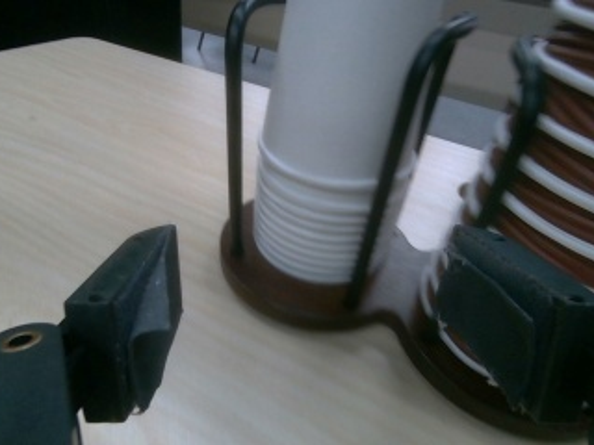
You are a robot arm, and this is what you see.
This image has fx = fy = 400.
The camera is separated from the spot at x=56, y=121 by 33.4 cm.
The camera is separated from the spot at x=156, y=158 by 30.3 cm.
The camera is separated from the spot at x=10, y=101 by 35.6 cm.
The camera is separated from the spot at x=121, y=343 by 6.5 cm.
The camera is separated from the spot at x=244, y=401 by 16.2 cm.
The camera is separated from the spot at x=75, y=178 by 27.0 cm.
